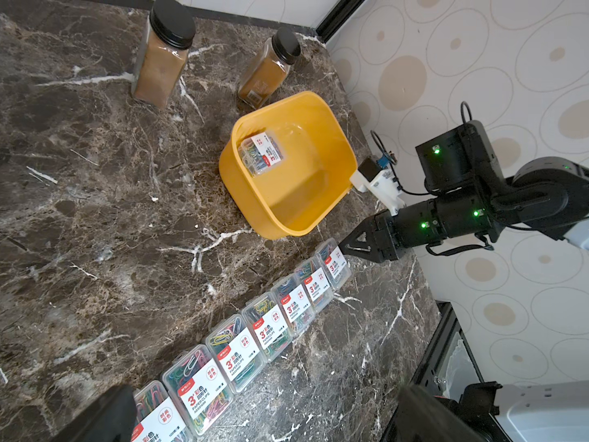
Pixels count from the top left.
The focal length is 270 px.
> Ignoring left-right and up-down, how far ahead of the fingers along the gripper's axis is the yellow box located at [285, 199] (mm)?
about 366mm
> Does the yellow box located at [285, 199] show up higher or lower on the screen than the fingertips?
higher
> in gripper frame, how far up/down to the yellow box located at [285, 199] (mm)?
down by 52mm
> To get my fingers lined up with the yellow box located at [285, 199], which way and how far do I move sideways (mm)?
right by 34mm
